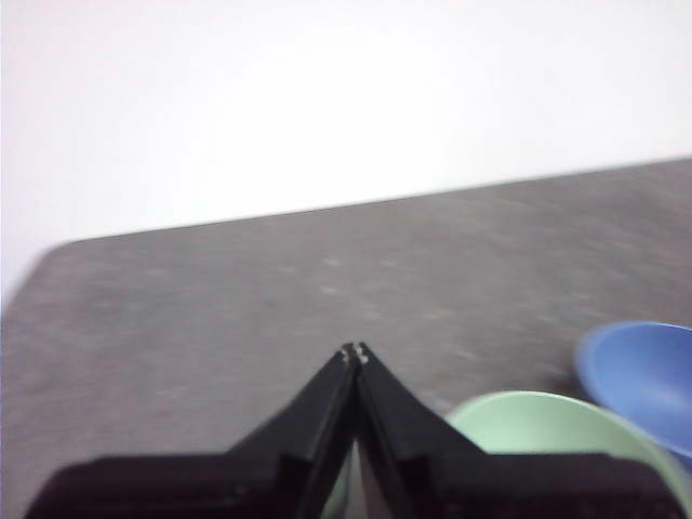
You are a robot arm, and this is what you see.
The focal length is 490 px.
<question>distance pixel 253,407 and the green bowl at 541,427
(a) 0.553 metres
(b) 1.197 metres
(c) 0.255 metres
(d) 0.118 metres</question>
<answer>c</answer>
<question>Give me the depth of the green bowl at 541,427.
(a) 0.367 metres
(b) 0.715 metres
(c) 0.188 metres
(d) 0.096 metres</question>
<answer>a</answer>
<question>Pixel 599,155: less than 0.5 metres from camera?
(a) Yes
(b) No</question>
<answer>b</answer>
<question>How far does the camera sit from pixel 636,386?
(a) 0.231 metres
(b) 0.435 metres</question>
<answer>b</answer>
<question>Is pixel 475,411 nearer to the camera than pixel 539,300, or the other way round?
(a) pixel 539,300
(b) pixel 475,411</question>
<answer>b</answer>
